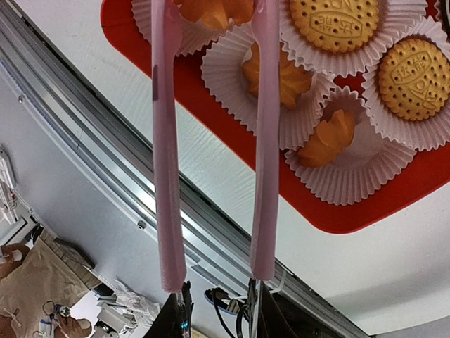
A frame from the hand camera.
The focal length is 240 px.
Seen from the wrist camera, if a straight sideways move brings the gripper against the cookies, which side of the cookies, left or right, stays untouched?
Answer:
right
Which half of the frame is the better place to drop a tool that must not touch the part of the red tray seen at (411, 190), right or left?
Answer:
left
